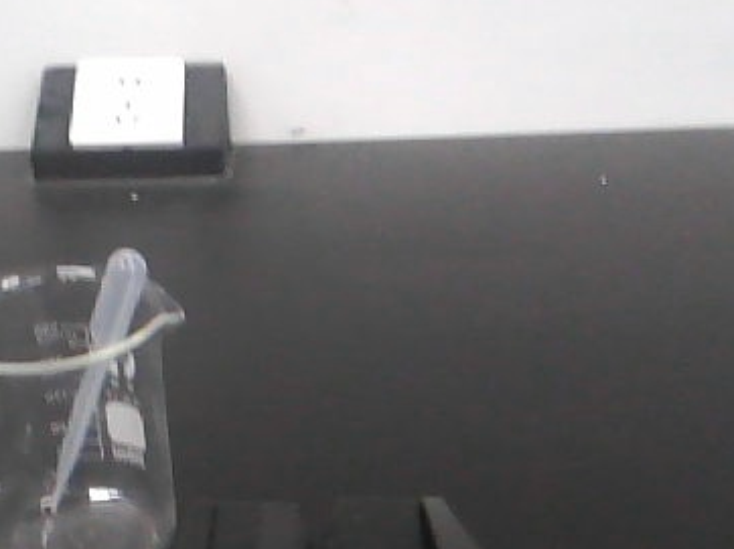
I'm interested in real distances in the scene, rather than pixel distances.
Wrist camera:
Prompt: Work out how far the spot at pixel x=355, y=339 is from the spot at pixel x=623, y=357.
Response: 136mm

Prompt: the depth at the spot at pixel x=540, y=300?
Response: 572mm

Prompt: How far away does the spot at pixel x=15, y=343 sit from the point where this was shot?
Response: 362mm

Prompt: What's the camera depth reading for the spot at pixel x=76, y=134?
Response: 767mm

